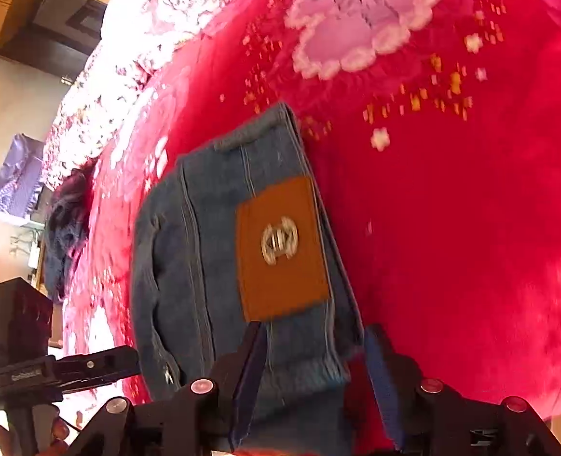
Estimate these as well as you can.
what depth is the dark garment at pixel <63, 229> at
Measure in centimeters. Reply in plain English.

Around 73.1 centimetres.

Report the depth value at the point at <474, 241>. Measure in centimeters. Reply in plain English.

Looks like 12.2 centimetres.

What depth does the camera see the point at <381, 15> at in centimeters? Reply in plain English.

20.4 centimetres, roughly.

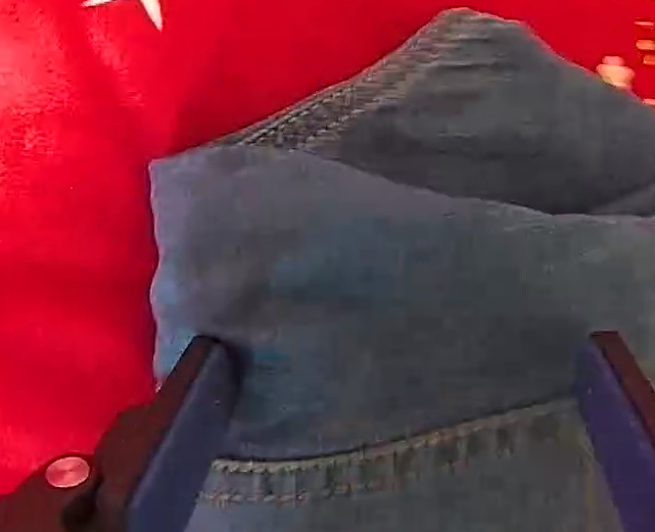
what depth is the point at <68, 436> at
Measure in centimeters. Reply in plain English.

Around 13.7 centimetres.

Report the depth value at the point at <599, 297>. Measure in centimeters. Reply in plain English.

Looks like 13.1 centimetres.

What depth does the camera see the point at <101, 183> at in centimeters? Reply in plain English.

13.9 centimetres, roughly.

